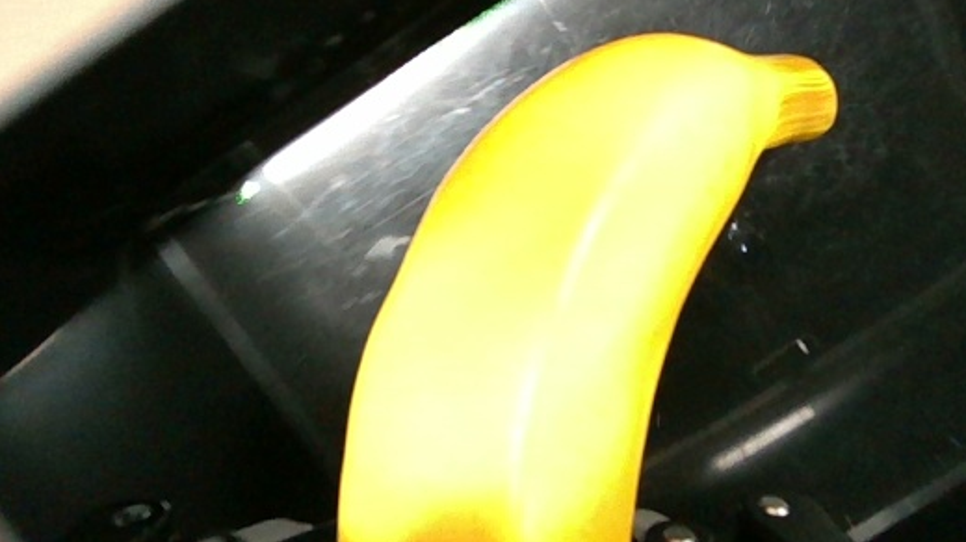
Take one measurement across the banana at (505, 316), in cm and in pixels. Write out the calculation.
Physical span ≈ 4.1 cm
Edge pixels: (402, 268), (656, 386)
Apparent span = sqrt((656 - 402)^2 + (386 - 268)^2) = 280 px
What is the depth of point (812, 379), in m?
0.226
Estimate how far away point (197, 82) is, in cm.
16.0
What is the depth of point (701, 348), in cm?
22.4
